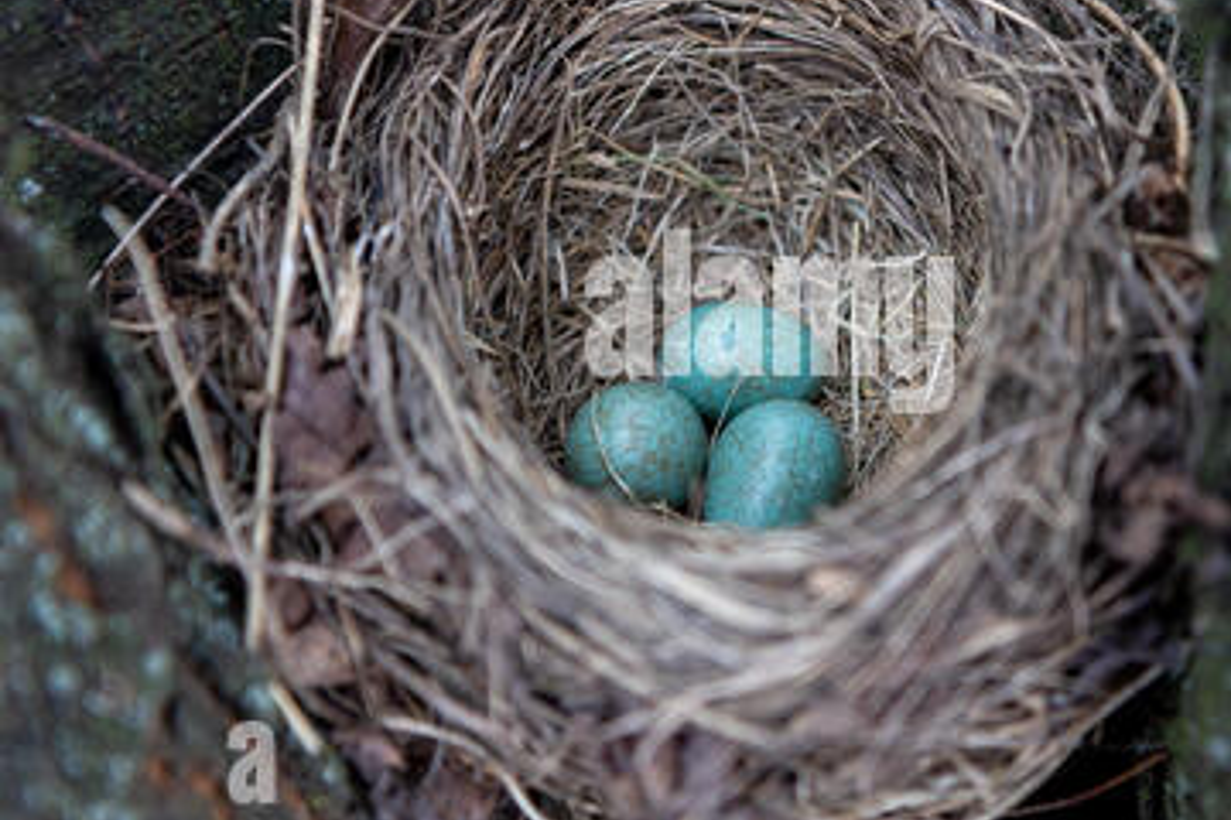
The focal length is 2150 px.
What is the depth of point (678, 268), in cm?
42.6
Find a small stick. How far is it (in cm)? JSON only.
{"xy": [288, 275], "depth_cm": 32.7}
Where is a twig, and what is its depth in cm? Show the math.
Location: (182, 384)
Edges: (114, 210), (237, 555)
Size in pixels = √((237 − 114)² + (555 − 210)²) = 366 px
Physical size ≈ 5.3 cm
Distance = focal length × physical size / size in pixels = 2150 × 5.3 / 366 = 31.1 cm
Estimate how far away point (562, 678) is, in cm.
30.3
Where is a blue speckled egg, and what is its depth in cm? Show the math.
Location: (740, 357)
Edges: (665, 357), (822, 360)
Size in pixels = √((822 − 665)² + (360 − 357)²) = 157 px
Physical size ≈ 3.0 cm
Distance = focal length × physical size / size in pixels = 2150 × 3.0 / 157 = 41.1 cm
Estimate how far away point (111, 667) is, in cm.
28.6
